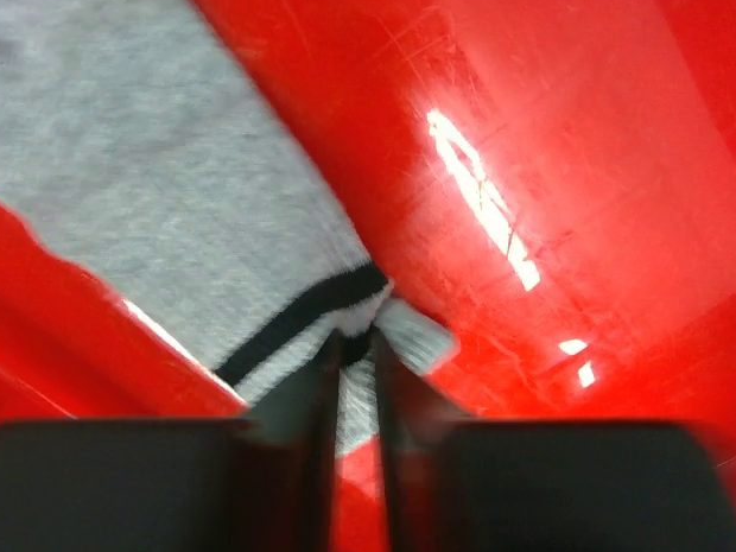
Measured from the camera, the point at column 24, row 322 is 0.151 m away.
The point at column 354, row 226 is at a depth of 0.138 m.
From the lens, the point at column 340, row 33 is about 0.116 m away.
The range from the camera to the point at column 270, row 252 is 0.133 m.
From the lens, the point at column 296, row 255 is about 0.134 m away.
